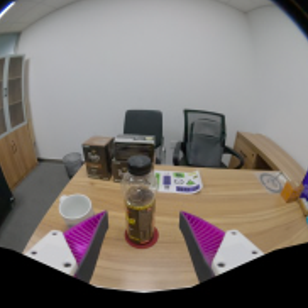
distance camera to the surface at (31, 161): 1.73m.
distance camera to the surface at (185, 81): 1.50m.
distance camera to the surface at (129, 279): 0.23m.
